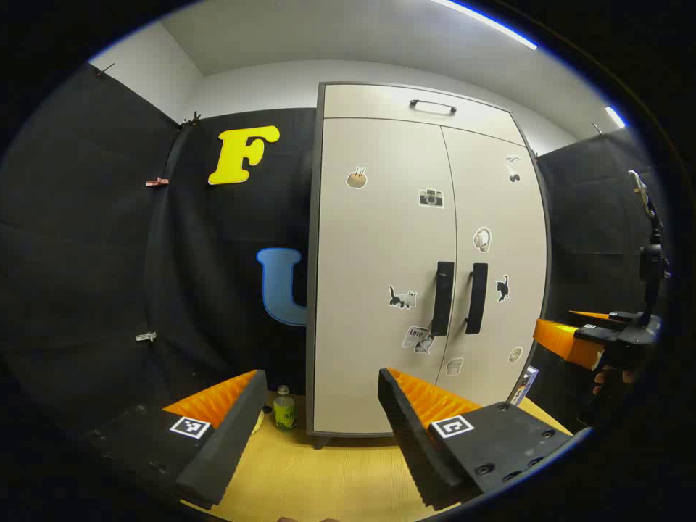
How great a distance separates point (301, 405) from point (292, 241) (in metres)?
0.661

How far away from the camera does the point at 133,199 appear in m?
0.526

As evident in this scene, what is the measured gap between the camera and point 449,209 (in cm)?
39.2

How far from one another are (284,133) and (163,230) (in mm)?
649

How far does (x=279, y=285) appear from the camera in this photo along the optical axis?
30.10 inches

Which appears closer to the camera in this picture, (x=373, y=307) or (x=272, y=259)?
(x=373, y=307)

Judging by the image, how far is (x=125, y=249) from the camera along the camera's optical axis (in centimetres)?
50.9

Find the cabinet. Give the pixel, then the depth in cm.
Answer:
(423, 268), 39.1 cm

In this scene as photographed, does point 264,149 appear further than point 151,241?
Yes

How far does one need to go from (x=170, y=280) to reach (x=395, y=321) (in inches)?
31.68

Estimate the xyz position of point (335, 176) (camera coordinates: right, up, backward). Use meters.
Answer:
(-0.019, 0.173, -0.393)

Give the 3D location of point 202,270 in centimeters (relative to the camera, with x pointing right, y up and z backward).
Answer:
(-52.0, -3.9, -71.7)

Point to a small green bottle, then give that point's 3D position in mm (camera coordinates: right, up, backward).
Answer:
(284,409), at (-162, -477, -508)

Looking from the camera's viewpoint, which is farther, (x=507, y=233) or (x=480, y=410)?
(x=507, y=233)

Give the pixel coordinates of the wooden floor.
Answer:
(328, 478)

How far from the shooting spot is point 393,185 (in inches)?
15.50

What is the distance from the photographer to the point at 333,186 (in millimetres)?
392

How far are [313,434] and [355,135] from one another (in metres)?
0.762

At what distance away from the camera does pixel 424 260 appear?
39.1 cm

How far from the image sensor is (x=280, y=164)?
775 mm
